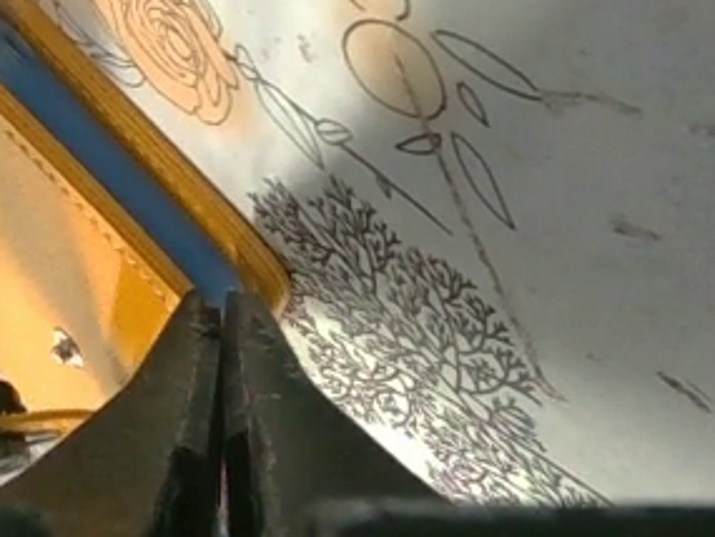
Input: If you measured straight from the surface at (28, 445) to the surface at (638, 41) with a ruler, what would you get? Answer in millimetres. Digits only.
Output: 132
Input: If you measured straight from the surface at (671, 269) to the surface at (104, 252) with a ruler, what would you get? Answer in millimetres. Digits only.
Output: 88
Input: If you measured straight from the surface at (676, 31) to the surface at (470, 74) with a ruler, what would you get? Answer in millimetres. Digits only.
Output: 22
